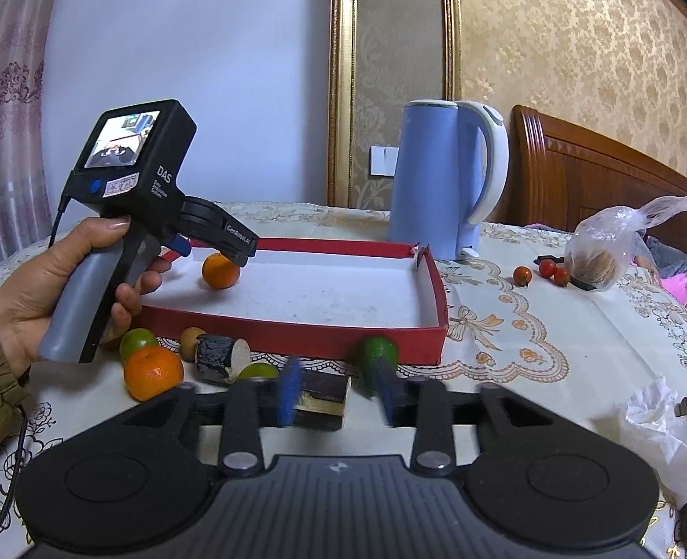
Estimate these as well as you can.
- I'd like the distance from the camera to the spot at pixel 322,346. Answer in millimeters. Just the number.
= 250
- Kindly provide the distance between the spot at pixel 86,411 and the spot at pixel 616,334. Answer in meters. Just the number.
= 0.521
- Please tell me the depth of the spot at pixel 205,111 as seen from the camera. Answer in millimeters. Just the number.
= 954
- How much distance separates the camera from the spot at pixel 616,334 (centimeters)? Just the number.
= 28.2
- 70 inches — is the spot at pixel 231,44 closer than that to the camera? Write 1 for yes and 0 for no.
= 1
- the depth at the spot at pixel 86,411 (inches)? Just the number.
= 6.8
